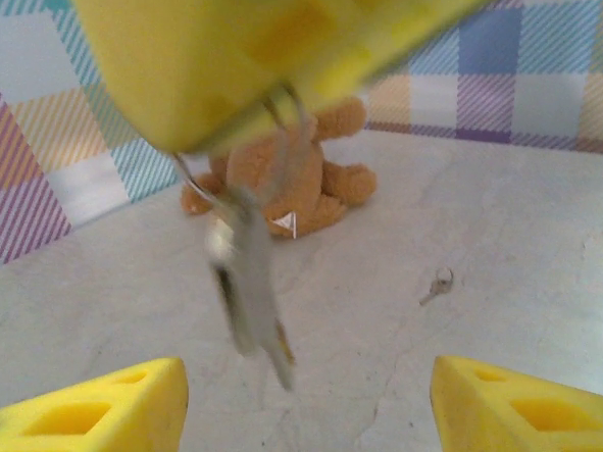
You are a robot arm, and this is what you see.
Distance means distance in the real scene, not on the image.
<question>What's the as-the-crow-flies distance from the spot at (538, 20) to the spot at (595, 124)?</question>
<answer>16.3 centimetres</answer>
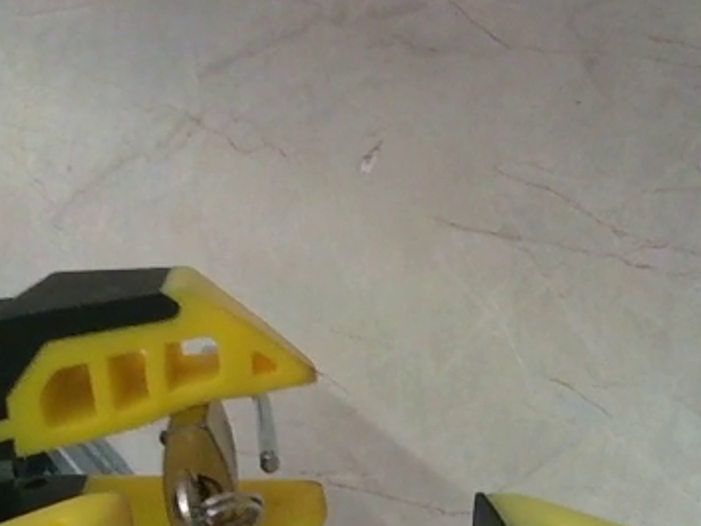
<question>What's the as-the-crow-flies distance from the spot at (16, 483) to the spot at (171, 344)?</question>
<answer>7.3 centimetres</answer>
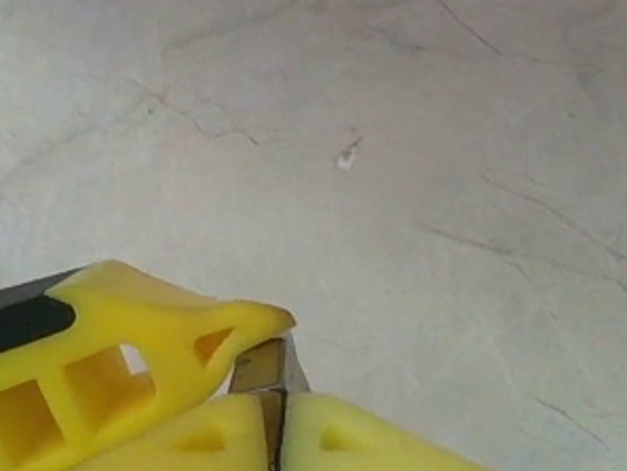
<question>What's the as-the-crow-flies distance from the spot at (157, 377) to the spot at (43, 34)?</question>
<answer>27.2 centimetres</answer>
